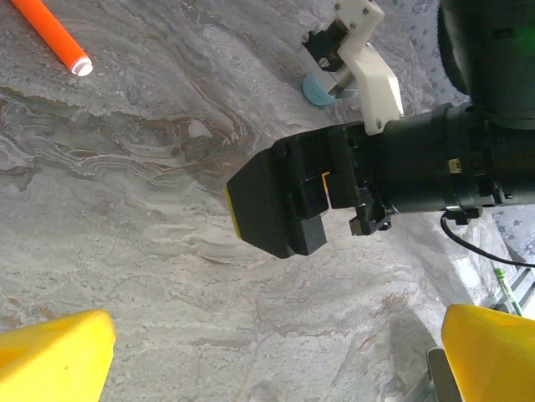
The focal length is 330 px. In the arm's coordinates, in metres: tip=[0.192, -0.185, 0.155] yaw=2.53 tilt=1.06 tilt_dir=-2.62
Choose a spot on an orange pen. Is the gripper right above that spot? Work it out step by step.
Orange pen: pixel (73, 56)
Where the gripper would land: (134, 346)
Error right in the picture ≈ -0.079 m
Error up in the picture ≈ 0.178 m
Picture right, in the arm's axes = (cos(yaw), sin(yaw)) = (cos(2.53), sin(2.53)) = (-0.819, 0.574)
Picture up, in the arm's axes = (-sin(yaw), cos(yaw)) = (-0.574, -0.819)
Move = error right × picture right + error up × picture up = -0.079 × (-0.819, 0.574) + 0.178 × (-0.574, -0.819) = (-0.037, -0.191) m
Target = tip + move = (0.192, -0.185) + (-0.037, -0.191) = (0.155, -0.376) m
Length of the move = √((-0.037)² + (-0.191)²) = 0.195 m
Lined up (within 0.02 m)? 0.195 ≥ 0.02, so no
